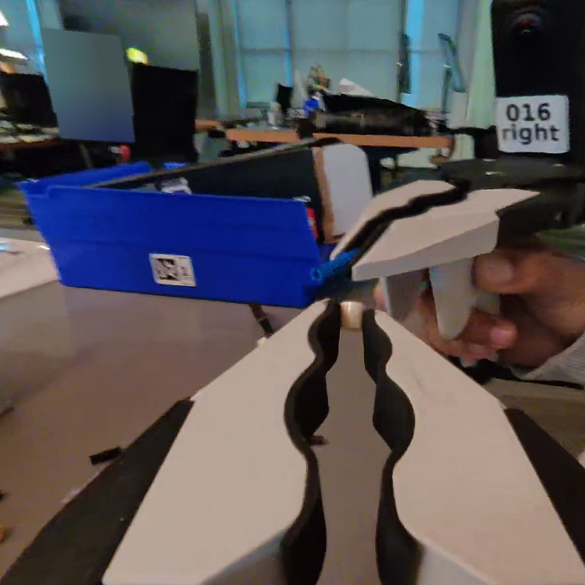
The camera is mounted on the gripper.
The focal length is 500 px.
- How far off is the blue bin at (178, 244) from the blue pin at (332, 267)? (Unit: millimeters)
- 340 mm
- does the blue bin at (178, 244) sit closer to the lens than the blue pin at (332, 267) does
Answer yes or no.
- No
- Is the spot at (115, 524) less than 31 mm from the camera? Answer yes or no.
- No
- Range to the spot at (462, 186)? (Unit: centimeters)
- 24.9 cm
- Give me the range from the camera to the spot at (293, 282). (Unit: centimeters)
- 47.1 cm
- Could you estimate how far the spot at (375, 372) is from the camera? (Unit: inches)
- 4.6 in
